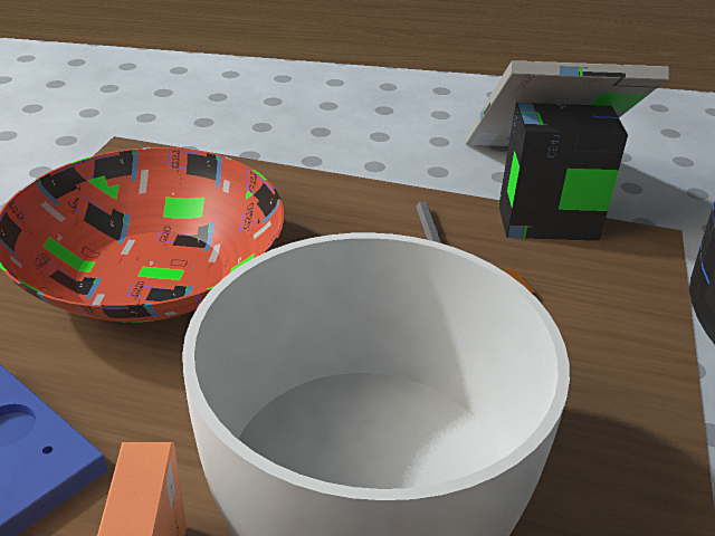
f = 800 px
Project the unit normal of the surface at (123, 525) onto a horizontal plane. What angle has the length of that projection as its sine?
0 degrees
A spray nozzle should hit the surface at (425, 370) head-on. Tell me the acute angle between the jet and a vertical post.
78 degrees
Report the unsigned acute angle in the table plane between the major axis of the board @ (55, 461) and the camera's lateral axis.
40 degrees
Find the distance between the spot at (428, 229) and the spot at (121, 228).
187 mm
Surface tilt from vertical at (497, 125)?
48 degrees
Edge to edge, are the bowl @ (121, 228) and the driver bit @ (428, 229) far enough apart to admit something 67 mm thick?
yes
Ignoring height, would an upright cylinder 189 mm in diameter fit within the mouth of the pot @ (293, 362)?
no
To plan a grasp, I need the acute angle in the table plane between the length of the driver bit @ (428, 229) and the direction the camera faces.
9 degrees
